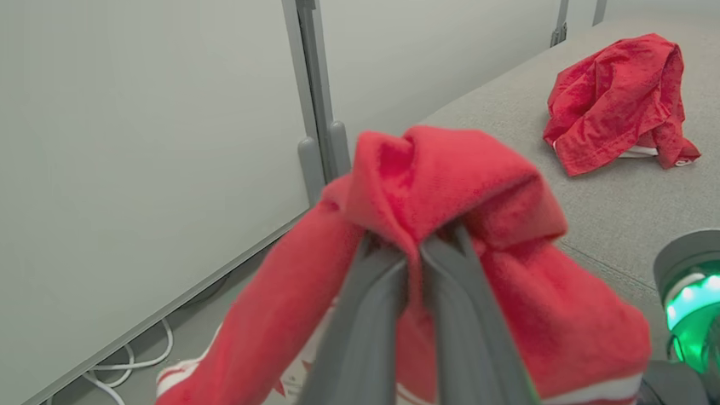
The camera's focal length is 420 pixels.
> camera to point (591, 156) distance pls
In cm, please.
Around 42.6 centimeters.
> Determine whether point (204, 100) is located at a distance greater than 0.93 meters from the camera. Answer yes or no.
No.
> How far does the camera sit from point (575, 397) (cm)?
Around 10.2 centimeters.
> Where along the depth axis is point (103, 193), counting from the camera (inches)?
Around 23.9 inches.
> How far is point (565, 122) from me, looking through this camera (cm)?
Around 45.6 centimeters.
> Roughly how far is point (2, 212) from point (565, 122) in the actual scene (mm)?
Around 670 millimeters.
